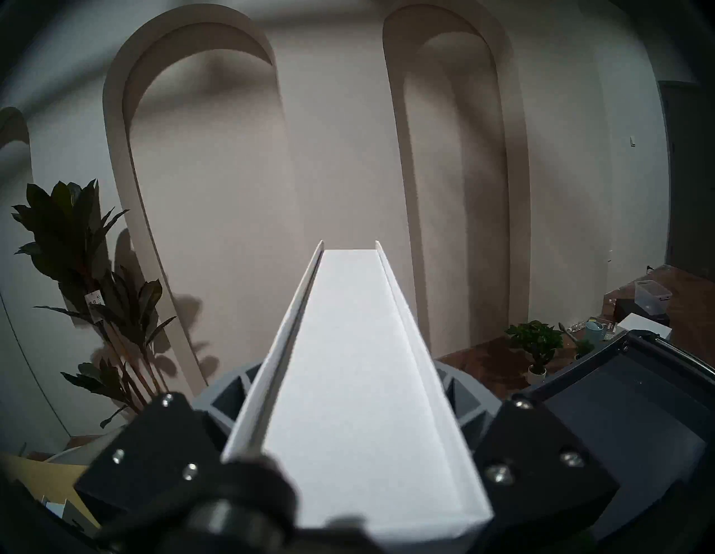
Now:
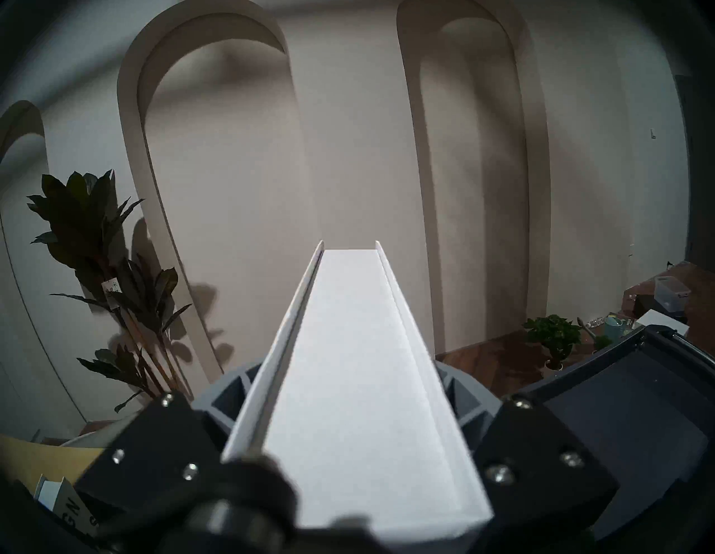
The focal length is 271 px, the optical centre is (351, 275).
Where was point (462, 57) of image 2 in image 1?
[444, 71]
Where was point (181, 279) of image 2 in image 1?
[165, 291]
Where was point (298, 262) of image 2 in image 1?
[285, 272]
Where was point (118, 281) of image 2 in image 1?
[102, 293]
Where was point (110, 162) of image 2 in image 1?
[94, 172]
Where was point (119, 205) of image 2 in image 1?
[102, 215]
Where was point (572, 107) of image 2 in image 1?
[551, 119]
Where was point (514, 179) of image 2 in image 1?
[495, 190]
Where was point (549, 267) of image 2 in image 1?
[530, 273]
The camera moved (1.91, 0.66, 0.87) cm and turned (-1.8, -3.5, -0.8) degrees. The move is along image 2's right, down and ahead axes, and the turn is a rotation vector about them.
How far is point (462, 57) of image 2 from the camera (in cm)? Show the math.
In image 1: (444, 71)
Lens distortion: too large to triangulate
Depth ≈ 129.9 cm
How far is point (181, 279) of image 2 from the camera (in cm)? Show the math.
In image 1: (165, 291)
Lens distortion: too large to triangulate
Depth ≈ 138.4 cm
